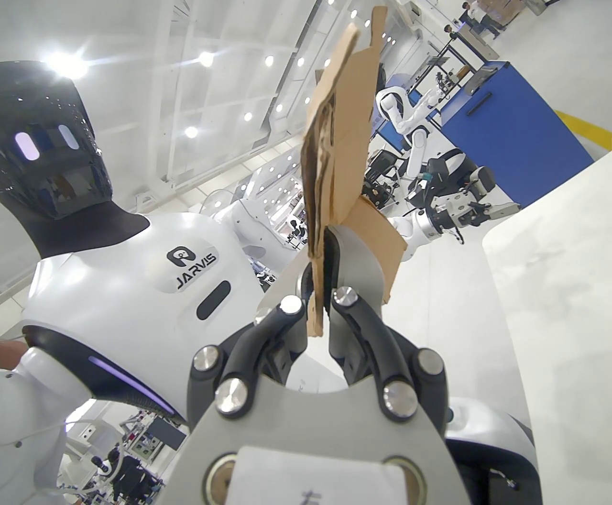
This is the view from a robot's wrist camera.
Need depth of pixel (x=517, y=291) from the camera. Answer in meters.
0.465 meters
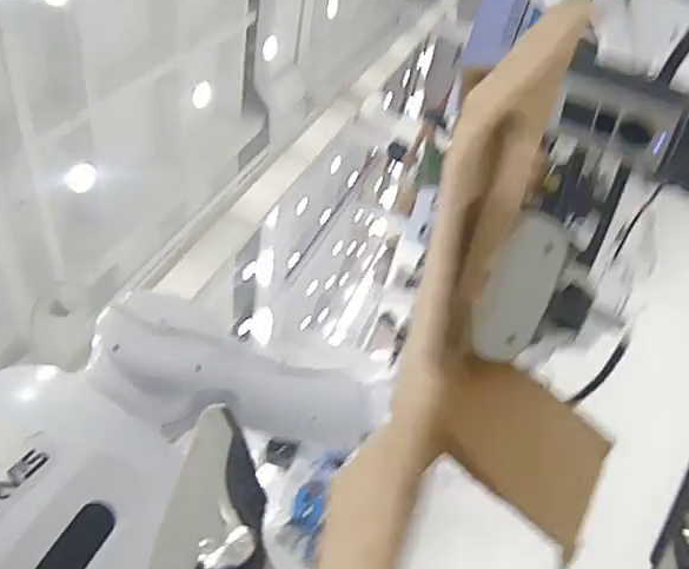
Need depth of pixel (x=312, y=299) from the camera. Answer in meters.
7.018 meters
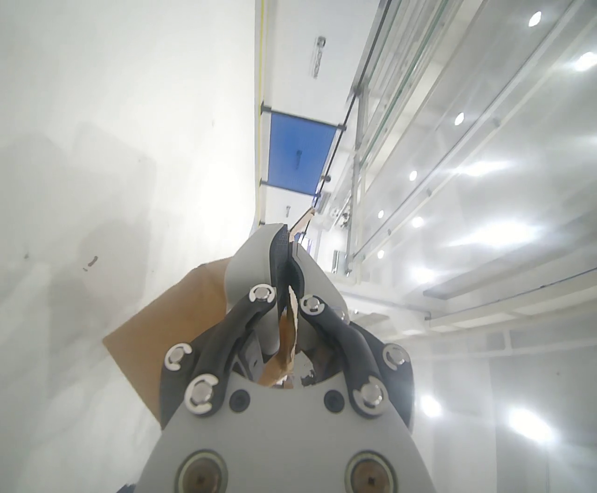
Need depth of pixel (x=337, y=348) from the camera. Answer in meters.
0.077 meters
